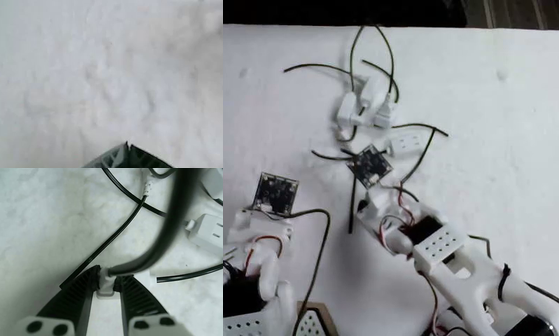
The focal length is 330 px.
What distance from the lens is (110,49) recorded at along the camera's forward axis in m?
0.233

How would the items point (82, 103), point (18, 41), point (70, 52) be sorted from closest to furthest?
point (82, 103), point (70, 52), point (18, 41)

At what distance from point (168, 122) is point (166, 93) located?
19 mm

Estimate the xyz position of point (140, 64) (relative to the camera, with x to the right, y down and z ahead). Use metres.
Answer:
(0.019, -0.013, 0.218)

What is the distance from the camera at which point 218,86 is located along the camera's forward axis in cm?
19.0

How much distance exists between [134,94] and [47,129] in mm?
64

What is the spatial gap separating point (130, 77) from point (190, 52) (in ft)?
0.139

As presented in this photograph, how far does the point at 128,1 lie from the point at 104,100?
0.075 m

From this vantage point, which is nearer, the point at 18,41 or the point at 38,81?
the point at 38,81

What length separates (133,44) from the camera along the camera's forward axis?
22.7cm

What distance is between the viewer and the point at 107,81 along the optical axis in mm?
224

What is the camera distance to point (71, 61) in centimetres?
24.3

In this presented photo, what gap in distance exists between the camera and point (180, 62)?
0.207 m

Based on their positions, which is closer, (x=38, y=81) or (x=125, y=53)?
(x=125, y=53)

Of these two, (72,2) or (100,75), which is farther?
(72,2)

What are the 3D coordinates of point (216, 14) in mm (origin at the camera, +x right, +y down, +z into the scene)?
(67, -44, 208)

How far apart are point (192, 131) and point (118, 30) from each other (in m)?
0.092

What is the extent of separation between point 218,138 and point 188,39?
0.221 feet

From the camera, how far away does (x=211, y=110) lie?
18.7cm

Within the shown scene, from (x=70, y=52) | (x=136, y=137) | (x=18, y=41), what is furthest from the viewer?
(x=18, y=41)

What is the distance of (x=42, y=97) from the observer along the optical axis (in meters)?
0.242

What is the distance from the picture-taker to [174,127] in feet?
0.632

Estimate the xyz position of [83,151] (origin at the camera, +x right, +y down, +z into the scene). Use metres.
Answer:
(-0.018, 0.042, 0.212)
